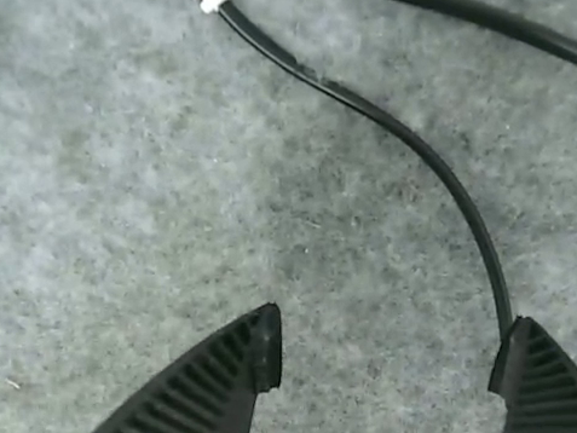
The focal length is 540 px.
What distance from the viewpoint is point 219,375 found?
102 mm

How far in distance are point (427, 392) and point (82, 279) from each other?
94 millimetres

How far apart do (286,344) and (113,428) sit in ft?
0.204

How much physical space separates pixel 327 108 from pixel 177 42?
3.8 centimetres

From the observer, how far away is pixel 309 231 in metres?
0.137

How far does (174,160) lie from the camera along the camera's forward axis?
0.136m

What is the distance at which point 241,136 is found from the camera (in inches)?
5.30

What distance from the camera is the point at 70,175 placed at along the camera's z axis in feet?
0.451

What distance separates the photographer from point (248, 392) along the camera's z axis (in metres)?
0.106

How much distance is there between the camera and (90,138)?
0.136 meters

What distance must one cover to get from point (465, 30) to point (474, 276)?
0.060 m

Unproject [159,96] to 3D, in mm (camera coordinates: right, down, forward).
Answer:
(-31, -29, 134)

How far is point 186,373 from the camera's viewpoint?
100 millimetres

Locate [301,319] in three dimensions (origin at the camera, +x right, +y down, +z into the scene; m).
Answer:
(0.003, 0.027, 0.141)

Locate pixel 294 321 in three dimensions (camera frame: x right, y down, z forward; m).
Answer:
(0.002, 0.027, 0.141)

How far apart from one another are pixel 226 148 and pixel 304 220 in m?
0.026

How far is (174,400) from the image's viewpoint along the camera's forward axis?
94 mm
